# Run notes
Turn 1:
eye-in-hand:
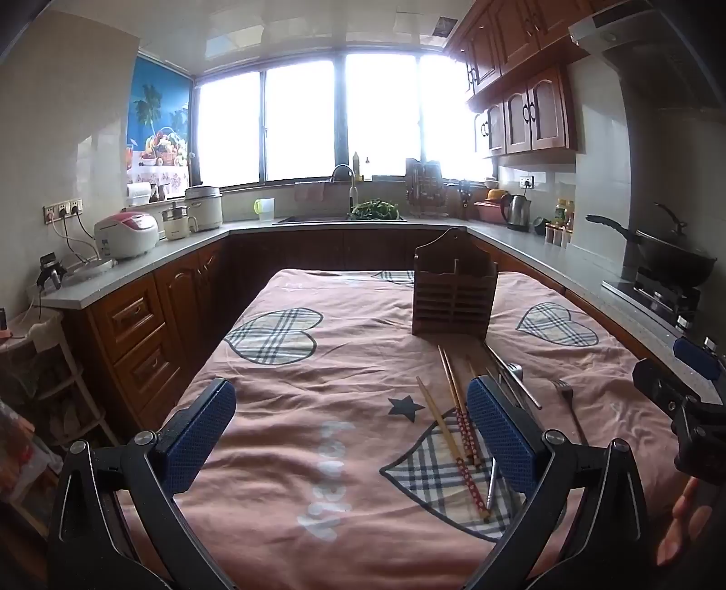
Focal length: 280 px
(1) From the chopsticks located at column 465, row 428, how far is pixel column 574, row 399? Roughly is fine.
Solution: 18 cm
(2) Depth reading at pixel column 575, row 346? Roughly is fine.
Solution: 39 cm
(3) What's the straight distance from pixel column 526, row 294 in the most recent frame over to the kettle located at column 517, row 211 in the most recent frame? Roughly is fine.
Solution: 110 cm
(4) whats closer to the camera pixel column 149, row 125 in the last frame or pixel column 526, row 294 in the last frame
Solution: pixel column 526, row 294 in the last frame
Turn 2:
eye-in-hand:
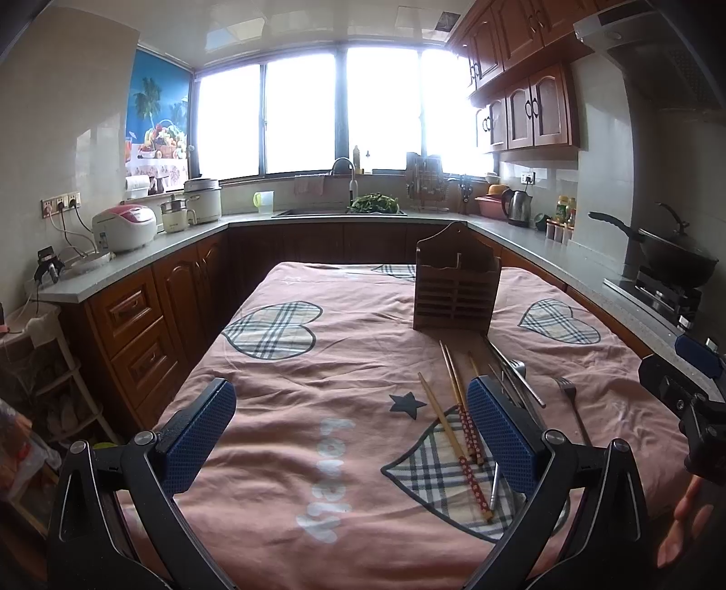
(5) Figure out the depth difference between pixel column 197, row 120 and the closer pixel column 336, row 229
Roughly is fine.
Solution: 36 cm
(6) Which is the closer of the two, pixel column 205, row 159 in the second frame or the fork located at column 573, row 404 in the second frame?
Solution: the fork located at column 573, row 404 in the second frame
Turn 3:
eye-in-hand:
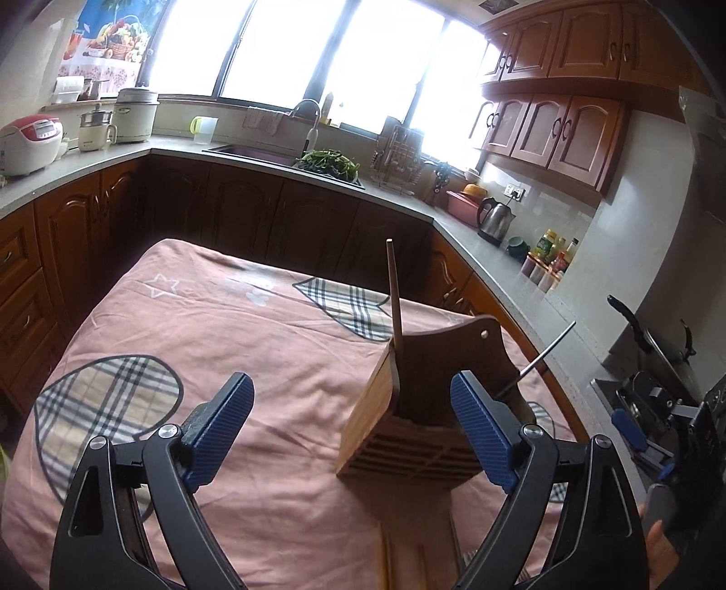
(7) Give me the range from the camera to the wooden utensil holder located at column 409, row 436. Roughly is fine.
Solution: 19 cm
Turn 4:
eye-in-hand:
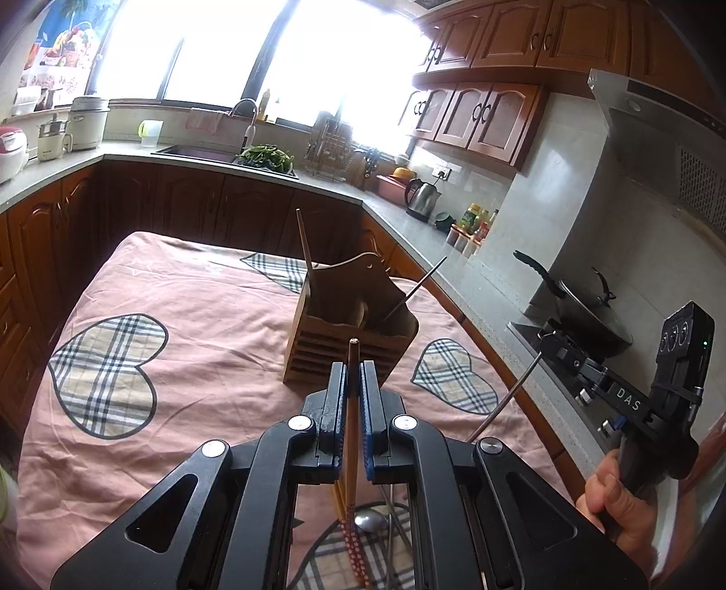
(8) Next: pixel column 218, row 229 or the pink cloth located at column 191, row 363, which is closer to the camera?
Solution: the pink cloth located at column 191, row 363
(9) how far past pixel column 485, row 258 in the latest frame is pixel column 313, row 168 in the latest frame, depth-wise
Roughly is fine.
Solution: 56 cm
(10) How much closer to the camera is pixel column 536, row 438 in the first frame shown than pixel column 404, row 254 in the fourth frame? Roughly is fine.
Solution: 97 cm
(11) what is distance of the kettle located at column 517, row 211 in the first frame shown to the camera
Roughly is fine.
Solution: 144 cm
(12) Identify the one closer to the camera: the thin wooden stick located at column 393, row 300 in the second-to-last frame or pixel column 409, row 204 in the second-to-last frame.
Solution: the thin wooden stick located at column 393, row 300 in the second-to-last frame
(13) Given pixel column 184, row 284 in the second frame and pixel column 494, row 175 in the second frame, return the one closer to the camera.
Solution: pixel column 184, row 284 in the second frame
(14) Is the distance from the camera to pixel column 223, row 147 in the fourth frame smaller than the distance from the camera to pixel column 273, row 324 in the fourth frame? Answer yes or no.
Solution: no
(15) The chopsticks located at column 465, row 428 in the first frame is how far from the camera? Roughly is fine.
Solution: 28 cm
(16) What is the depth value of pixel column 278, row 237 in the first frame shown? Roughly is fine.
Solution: 158 cm
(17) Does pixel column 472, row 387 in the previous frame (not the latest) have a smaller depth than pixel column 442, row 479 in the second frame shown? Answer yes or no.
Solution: yes
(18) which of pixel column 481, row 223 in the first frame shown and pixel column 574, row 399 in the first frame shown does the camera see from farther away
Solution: pixel column 481, row 223 in the first frame shown
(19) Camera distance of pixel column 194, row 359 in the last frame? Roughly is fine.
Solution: 32 cm
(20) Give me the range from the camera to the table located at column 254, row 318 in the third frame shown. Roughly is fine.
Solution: 38 cm
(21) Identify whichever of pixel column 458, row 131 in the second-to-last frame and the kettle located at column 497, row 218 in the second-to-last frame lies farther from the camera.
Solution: pixel column 458, row 131 in the second-to-last frame
